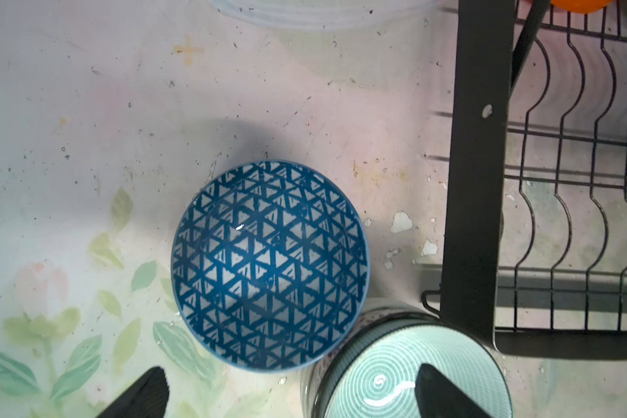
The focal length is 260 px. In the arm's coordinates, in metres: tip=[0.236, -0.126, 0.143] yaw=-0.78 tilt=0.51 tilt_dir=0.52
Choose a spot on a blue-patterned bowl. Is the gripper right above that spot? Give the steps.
Blue-patterned bowl: at (271, 250)
Spot straight below the gripper: (269, 294)
Offset right in the image ~ 0.002 m
Offset up in the image ~ 0.030 m
Image right, in the arm's axes = (cos(yaw), sin(yaw)) = (cos(-0.78), sin(-0.78)) = (0.711, -0.703)
Image up, in the arm's axes = (-sin(yaw), cos(yaw)) = (0.703, 0.711)
Move = offset right * image right + offset up * image up = 0.002 * (0.711, -0.703) + 0.030 * (0.703, 0.711) = (0.023, 0.020) m
New position = tip + move = (0.236, -0.126) + (0.023, 0.020) = (0.259, -0.106) m
Length of the move = sqrt(0.023**2 + 0.020**2) = 0.030 m
Lined up (within 0.02 m)? 0.030 >= 0.02, so no
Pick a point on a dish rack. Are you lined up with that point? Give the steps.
Dish rack: at (560, 279)
Spot straight below the gripper: (269, 294)
Offset right in the image ~ 0.283 m
Offset up in the image ~ -0.002 m
Image right, in the arm's axes = (cos(yaw), sin(yaw)) = (cos(-0.78), sin(-0.78)) = (0.711, -0.703)
Image up, in the arm's axes = (-sin(yaw), cos(yaw)) = (0.703, 0.711)
Move = offset right * image right + offset up * image up = 0.283 * (0.711, -0.703) + (-0.002) * (0.703, 0.711) = (0.200, -0.200) m
New position = tip + move = (0.236, -0.126) + (0.200, -0.200) = (0.436, -0.326) m
Length of the move = sqrt(0.200**2 + (-0.200)**2) = 0.283 m
Lined up (within 0.02 m)? 0.283 >= 0.02, so no
